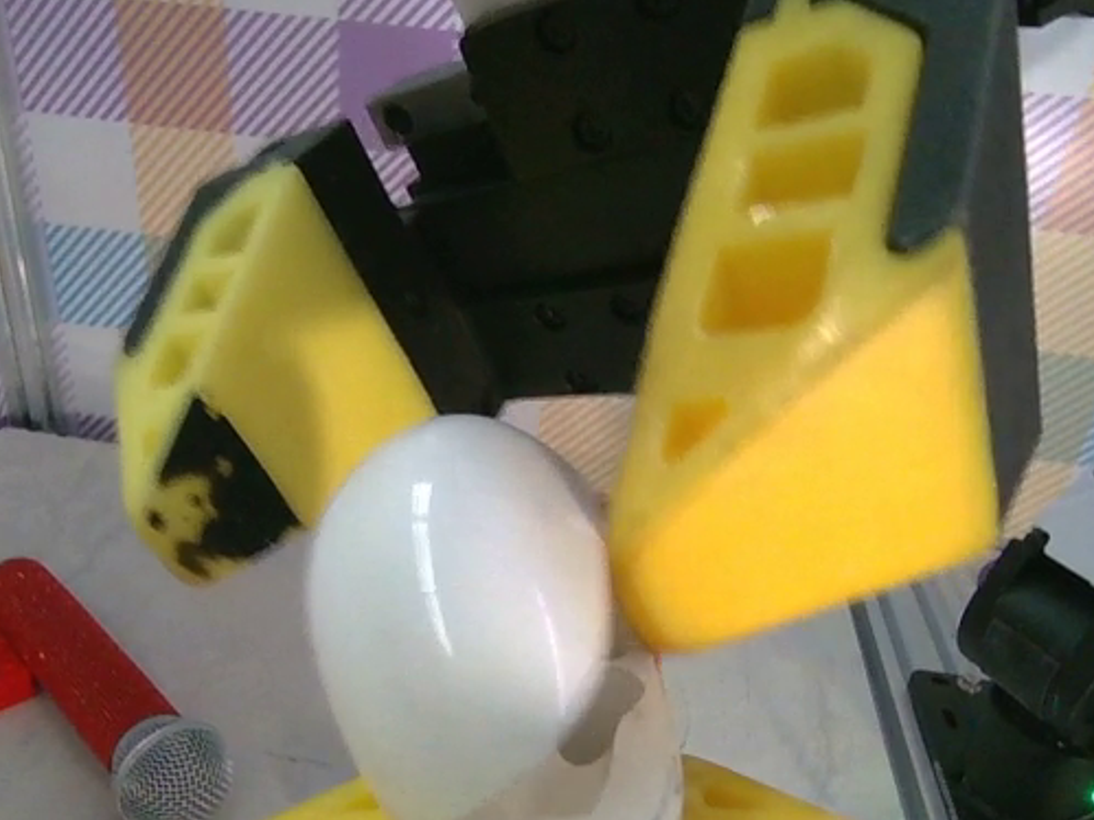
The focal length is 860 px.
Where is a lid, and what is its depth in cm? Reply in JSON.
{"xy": [461, 608], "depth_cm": 5.2}
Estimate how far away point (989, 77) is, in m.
0.069
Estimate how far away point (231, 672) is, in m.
0.494
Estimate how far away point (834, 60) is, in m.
0.080
